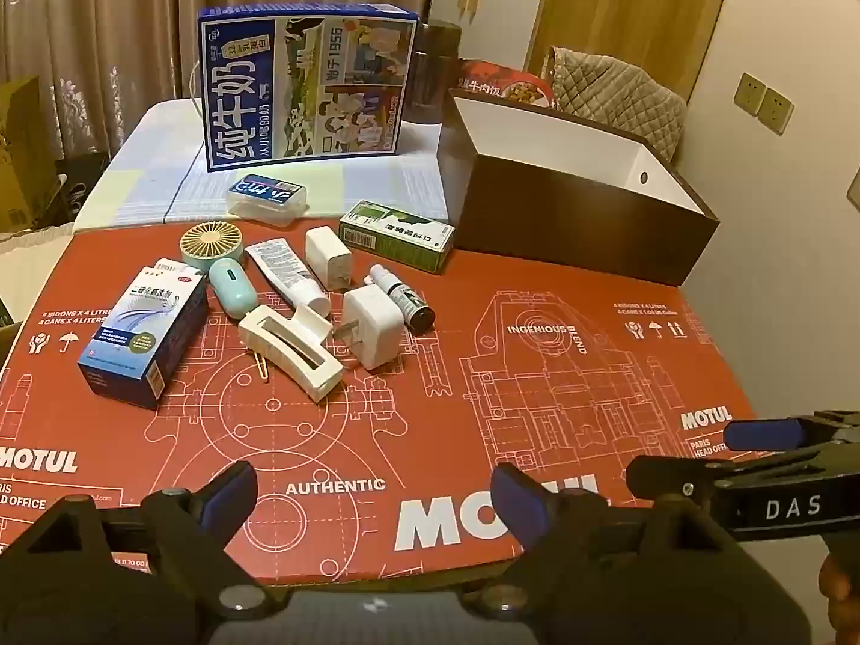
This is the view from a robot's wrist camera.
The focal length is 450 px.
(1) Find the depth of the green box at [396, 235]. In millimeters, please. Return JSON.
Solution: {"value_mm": 448}
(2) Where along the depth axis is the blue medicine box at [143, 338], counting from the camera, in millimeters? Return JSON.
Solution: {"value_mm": 313}
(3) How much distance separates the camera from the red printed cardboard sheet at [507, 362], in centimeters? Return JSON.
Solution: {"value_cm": 39}
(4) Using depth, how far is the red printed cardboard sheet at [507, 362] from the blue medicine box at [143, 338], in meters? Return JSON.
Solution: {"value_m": 0.31}
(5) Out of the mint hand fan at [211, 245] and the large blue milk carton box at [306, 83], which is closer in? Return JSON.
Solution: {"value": "mint hand fan"}
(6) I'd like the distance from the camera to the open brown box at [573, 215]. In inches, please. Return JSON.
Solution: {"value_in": 18}
